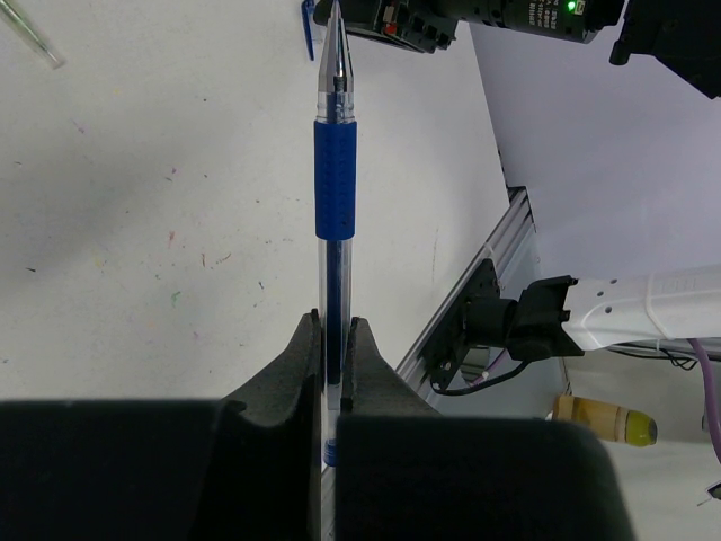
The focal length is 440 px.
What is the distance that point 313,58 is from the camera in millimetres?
372

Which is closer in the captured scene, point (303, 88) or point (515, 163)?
point (303, 88)

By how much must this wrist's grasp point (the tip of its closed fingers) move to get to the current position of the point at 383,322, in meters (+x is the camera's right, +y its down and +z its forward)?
(0.032, 0.034, 0.310)

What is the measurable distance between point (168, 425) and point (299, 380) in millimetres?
58

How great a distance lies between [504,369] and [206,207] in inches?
20.48

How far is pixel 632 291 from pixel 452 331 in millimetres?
206

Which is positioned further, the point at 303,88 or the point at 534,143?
the point at 534,143

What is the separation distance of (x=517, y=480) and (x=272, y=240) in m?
0.326

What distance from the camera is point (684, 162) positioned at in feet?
1.972

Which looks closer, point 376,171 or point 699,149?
point 376,171

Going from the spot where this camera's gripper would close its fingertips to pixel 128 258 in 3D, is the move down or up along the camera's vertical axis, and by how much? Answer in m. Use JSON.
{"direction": "up", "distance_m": 0.027}

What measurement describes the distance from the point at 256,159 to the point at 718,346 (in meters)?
0.735

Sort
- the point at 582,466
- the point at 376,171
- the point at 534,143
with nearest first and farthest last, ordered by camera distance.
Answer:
1. the point at 582,466
2. the point at 376,171
3. the point at 534,143

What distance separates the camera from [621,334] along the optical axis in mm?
424

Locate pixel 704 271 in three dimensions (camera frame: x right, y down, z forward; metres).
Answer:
(0.301, -0.002, 0.379)

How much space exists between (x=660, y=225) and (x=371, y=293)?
1.674 ft

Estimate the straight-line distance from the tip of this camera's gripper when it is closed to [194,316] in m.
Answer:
0.182

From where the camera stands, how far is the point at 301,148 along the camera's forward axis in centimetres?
36.4

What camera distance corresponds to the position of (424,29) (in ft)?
1.018

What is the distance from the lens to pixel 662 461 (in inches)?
39.76

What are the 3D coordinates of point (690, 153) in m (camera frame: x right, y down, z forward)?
(0.450, -0.162, 0.592)

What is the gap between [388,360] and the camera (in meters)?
0.468

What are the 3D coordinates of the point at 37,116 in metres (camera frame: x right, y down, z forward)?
(-0.167, -0.081, 0.226)

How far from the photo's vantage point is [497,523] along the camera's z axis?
1.18 inches

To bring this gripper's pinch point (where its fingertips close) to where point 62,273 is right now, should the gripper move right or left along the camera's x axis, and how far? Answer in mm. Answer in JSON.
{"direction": "left", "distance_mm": 155}

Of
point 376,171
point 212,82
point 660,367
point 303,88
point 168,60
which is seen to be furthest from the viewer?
point 660,367

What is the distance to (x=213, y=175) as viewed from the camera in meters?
0.304
